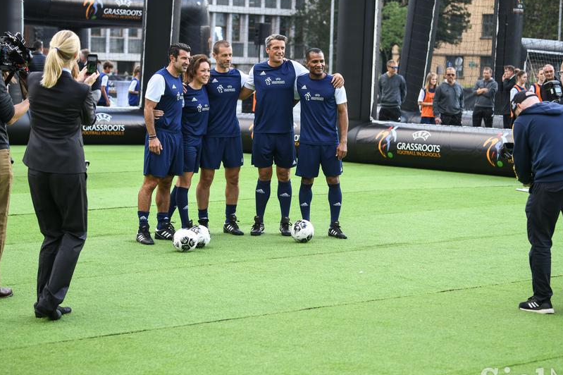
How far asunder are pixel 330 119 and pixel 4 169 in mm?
3718

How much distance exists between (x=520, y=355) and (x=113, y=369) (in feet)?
7.48

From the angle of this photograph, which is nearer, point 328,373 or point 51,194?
point 328,373

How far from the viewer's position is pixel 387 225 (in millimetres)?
9824

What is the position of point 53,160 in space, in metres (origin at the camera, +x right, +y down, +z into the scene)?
(-1.43, -0.17, 5.68)

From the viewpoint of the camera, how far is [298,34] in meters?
60.8

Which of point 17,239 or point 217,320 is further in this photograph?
point 17,239

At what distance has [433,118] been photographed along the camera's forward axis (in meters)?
20.2

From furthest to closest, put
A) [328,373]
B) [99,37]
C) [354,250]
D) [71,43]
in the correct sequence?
[99,37], [354,250], [71,43], [328,373]

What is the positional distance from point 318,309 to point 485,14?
3787 centimetres

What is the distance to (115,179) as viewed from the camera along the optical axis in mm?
13536

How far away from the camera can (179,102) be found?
8.57m

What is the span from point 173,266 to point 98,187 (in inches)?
209

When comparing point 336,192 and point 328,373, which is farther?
point 336,192

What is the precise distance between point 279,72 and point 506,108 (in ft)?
37.3

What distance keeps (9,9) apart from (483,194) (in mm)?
10038

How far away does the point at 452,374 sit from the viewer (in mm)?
4791

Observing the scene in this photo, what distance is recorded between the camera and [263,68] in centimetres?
905

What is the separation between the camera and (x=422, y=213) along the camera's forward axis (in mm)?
10645

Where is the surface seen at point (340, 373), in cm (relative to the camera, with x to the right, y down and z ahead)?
(31, 98, 478)

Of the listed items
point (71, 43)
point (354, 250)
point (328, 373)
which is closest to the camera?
point (328, 373)

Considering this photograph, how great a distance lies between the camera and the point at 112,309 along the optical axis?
611cm

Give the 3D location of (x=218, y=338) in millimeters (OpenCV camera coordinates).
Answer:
(-375, 904, 5421)
